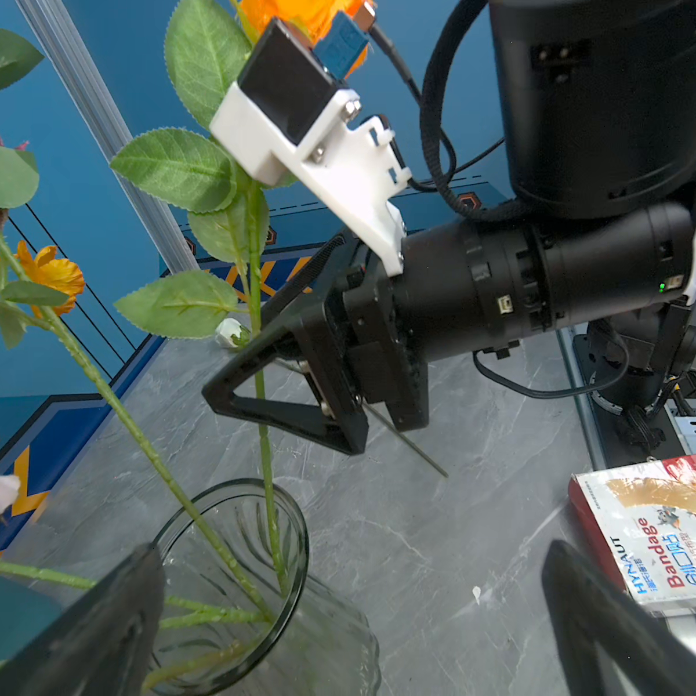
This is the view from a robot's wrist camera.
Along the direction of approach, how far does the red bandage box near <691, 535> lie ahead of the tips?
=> ~0.149 m
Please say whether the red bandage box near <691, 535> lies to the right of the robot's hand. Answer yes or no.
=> yes
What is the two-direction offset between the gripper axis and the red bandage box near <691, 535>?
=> right: 0.273 m and down: 0.182 m
